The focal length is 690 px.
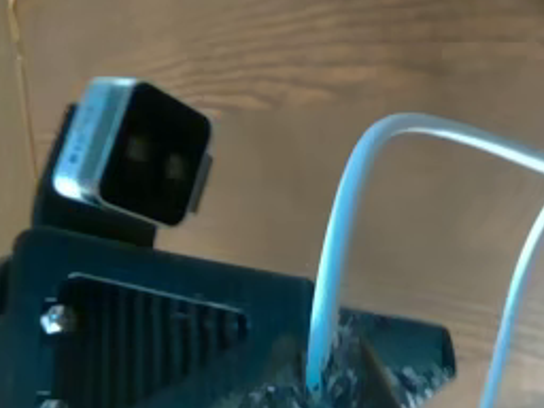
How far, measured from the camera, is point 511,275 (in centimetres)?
41.2

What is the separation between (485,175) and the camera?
412mm

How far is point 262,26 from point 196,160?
33.3 cm

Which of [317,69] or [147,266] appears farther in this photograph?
[317,69]

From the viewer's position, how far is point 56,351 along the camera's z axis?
16.0cm

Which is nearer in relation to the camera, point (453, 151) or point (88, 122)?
point (88, 122)

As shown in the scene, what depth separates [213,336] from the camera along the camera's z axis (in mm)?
155

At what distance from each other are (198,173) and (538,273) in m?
0.243

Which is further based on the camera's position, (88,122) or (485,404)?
(485,404)

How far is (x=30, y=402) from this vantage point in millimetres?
155

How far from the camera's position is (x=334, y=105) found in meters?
0.499

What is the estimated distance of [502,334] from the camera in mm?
423

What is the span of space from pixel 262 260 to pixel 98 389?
0.442 meters

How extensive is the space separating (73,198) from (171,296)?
0.076 m

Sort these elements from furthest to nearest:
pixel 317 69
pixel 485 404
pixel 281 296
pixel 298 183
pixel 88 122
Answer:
pixel 298 183 > pixel 317 69 > pixel 485 404 > pixel 88 122 > pixel 281 296

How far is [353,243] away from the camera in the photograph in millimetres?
509

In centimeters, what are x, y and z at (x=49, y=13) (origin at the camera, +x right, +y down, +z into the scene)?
(-27.3, -23.5, 84.6)

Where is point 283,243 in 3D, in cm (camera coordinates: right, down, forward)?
(1.0, 3.1, 57.1)

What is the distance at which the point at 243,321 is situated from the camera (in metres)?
0.151

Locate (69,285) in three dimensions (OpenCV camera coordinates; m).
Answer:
(-0.047, 0.019, 0.166)

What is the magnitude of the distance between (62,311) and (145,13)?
1.852 feet

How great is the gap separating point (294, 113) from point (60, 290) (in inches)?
15.26

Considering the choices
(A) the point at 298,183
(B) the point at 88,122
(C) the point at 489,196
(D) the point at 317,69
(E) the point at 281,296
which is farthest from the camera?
(A) the point at 298,183
